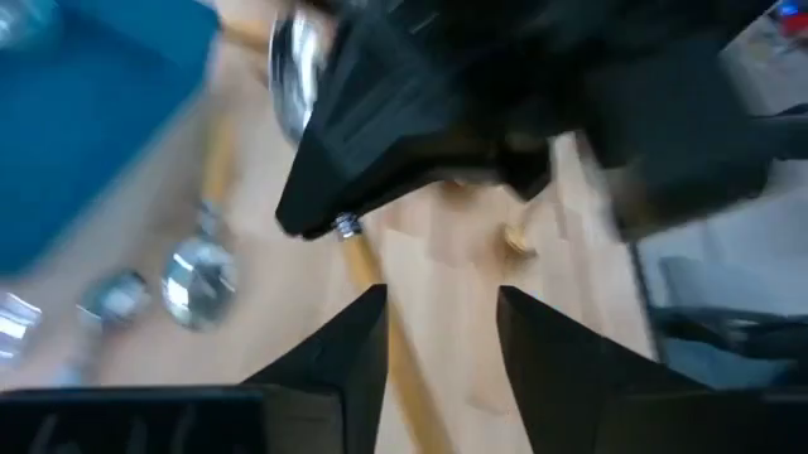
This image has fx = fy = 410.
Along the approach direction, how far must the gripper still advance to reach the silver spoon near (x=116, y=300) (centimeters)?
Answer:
13.2 cm
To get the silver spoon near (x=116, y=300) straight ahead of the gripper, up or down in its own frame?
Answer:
down
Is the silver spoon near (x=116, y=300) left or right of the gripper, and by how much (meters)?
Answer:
0.197 m left
